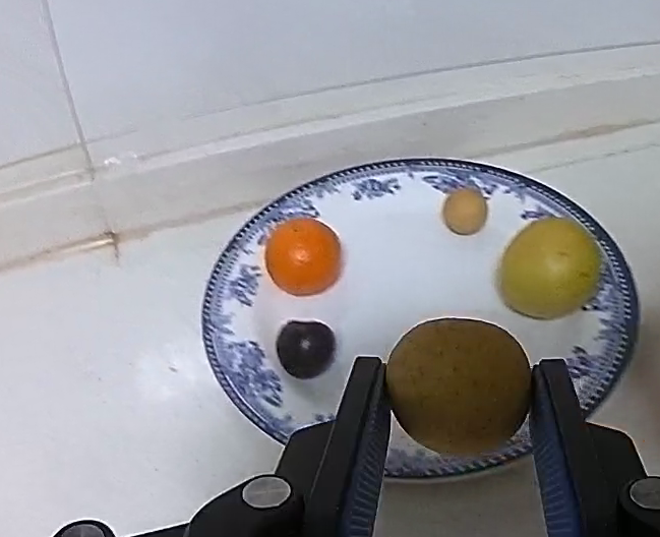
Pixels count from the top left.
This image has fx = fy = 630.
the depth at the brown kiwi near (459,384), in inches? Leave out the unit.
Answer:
4.3
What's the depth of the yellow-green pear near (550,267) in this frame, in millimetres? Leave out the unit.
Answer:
273
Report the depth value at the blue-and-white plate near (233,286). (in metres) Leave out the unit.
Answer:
0.327
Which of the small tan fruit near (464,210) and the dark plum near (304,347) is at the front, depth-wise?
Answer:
dark plum
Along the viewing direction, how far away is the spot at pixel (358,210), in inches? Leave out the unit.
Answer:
14.6
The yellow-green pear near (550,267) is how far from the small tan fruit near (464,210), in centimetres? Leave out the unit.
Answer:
8.1
